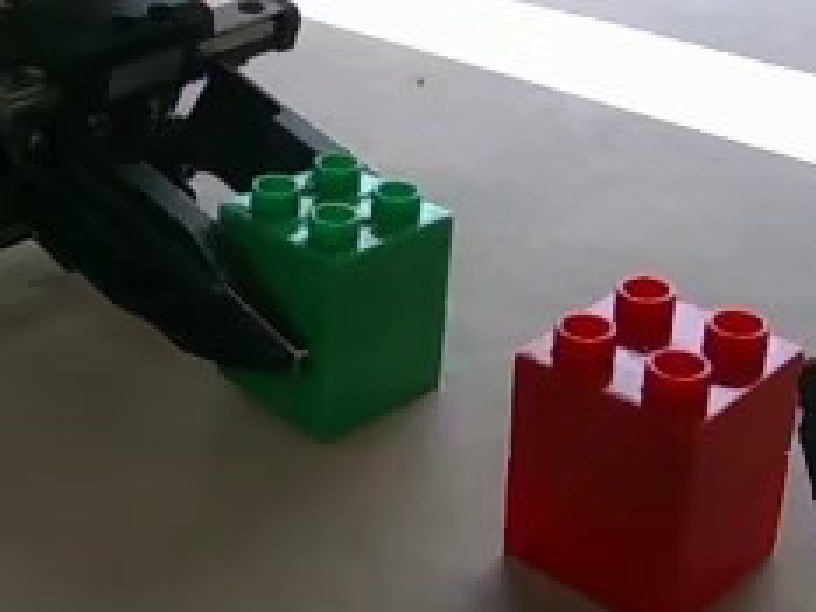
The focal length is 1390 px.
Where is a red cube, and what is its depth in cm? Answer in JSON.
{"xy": [656, 407], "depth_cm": 18.5}
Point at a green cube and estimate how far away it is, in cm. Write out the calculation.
Pixel: (337, 246)
Opposite edges: (336, 152), (336, 435)
Apparent size = 435 - 152 = 283 px
True size ≈ 5.3 cm
Depth = focal length × true size / apparent size = 1390 × 5.3 / 283 = 26.0 cm
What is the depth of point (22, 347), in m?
0.29
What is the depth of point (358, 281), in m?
0.24
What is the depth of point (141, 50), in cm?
28.0
